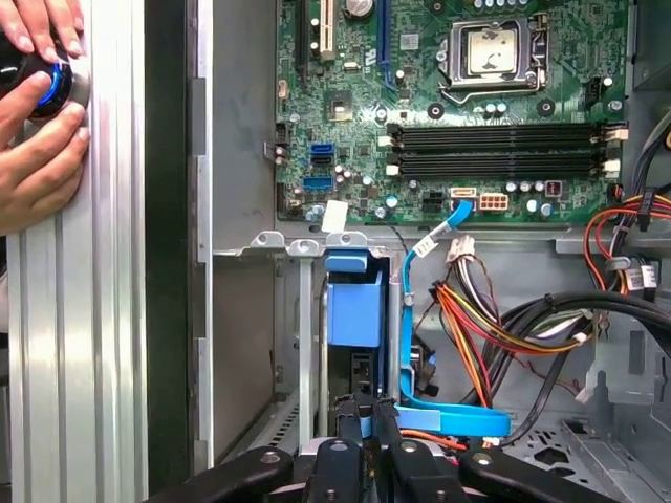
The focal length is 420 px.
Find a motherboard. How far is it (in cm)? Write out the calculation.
Position in the image: (420, 105)
Edges: (277, 112), (624, 112)
Apparent size = 624 - 277 = 347 px
Actual size ≈ 24.6 cm
Depth = focal length · actual size / apparent size = 420 · 24.6 / 347 = 29.8 cm
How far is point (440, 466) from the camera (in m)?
0.106
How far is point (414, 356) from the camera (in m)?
0.289
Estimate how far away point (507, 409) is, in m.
0.313
